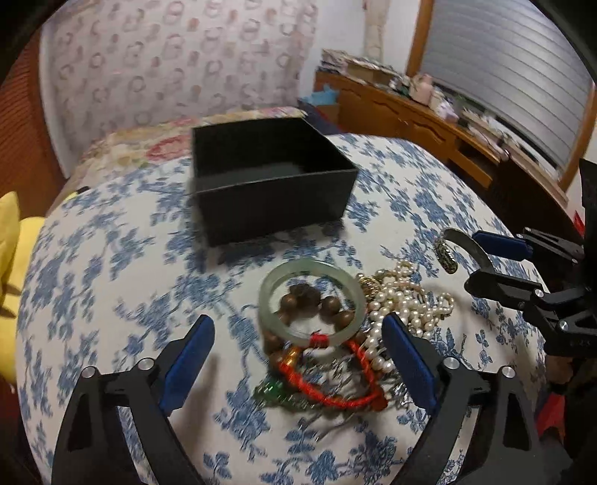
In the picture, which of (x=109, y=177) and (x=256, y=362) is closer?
(x=256, y=362)

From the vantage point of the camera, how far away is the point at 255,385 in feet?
0.39

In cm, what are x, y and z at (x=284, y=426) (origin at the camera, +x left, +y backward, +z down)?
(0.8, -10.6, 10.0)

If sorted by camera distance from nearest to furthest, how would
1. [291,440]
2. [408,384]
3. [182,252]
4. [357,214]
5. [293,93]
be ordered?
1. [408,384]
2. [291,440]
3. [182,252]
4. [357,214]
5. [293,93]

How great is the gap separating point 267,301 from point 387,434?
0.12 m

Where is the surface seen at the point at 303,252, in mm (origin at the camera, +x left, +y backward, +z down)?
(-4, -188, -1)

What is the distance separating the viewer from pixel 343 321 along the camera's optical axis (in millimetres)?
144

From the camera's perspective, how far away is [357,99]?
1.46m

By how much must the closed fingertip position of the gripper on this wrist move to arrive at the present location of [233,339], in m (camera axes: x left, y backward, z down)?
(0.042, -0.006, 0.020)

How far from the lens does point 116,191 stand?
8.34 inches

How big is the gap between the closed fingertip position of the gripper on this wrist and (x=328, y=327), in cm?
3.2

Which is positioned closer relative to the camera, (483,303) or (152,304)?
(152,304)

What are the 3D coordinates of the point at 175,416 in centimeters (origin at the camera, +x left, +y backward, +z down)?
(7.4, -9.8, 9.8)

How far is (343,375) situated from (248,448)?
0.08 m

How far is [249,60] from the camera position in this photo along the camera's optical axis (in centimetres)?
139.2

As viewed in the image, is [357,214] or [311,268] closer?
[311,268]

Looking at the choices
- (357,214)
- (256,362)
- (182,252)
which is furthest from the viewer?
(357,214)

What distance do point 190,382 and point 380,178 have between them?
0.30m

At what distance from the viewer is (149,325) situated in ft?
0.43

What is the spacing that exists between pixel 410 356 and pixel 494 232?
325 millimetres

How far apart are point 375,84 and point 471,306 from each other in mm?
1776

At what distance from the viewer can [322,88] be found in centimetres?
173.0

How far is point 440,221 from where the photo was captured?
0.798ft

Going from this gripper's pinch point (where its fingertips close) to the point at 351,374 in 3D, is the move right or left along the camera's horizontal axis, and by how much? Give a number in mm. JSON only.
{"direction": "right", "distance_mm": 34}

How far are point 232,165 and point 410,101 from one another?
1593mm

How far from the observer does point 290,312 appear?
0.15 metres

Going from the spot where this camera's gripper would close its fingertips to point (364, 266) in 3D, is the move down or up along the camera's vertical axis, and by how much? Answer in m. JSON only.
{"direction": "up", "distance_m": 0.024}
